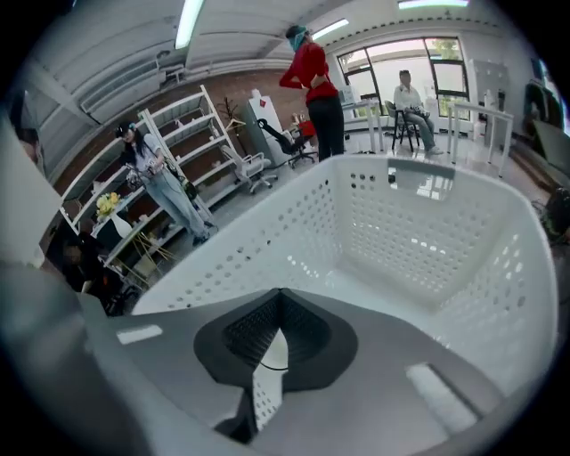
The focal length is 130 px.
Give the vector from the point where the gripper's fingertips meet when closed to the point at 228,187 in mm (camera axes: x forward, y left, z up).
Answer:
(2348, 1056, 772)

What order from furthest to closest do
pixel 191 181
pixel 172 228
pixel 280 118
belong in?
pixel 280 118 > pixel 191 181 > pixel 172 228

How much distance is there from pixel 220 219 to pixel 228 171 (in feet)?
4.752

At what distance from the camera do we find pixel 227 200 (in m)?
2.423

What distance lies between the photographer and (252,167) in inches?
71.90

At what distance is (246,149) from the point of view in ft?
9.087

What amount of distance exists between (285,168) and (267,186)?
0.708 m

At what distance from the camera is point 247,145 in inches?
108.57

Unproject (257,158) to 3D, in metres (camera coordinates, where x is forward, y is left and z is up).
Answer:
(1.837, 0.374, 0.959)

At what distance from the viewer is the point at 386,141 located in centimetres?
212.0

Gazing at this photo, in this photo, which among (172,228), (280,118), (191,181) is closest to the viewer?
(172,228)

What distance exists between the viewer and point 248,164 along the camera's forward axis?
1.820 meters

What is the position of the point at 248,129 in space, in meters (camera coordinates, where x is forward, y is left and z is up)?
(2.583, 0.765, 2.109)

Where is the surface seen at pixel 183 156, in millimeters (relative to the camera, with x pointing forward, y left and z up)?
(2096, 1925, 1323)

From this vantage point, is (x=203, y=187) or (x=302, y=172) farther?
(x=203, y=187)

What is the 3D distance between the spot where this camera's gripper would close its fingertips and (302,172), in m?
2.224

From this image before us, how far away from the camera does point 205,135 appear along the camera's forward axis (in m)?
2.203

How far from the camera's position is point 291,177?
6.858 ft

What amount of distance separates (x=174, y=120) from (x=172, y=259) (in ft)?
8.190

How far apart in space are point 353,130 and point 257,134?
307.7 centimetres

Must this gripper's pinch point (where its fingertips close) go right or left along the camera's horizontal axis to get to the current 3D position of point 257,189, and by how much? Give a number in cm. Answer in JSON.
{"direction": "left", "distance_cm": 43.3}

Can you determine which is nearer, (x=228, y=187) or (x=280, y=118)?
(x=228, y=187)

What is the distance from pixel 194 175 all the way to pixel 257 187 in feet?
4.521

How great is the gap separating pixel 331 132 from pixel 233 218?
149.8cm

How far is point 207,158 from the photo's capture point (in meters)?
2.413
